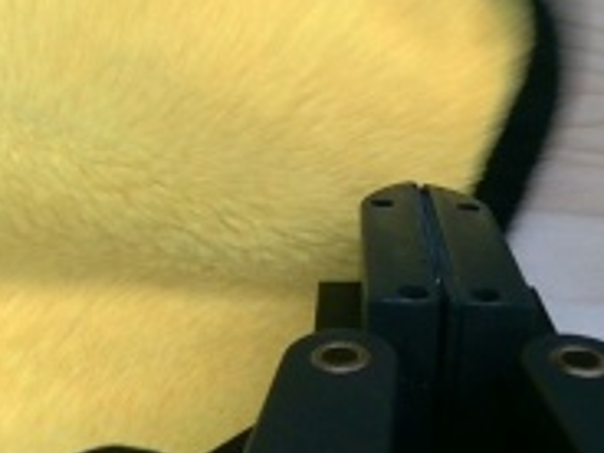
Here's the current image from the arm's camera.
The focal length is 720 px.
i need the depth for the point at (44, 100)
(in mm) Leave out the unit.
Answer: 120
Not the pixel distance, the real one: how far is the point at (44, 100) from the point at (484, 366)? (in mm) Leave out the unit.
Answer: 84
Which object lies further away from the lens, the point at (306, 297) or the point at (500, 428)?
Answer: point at (306, 297)
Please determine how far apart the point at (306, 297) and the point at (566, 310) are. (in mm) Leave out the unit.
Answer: 42
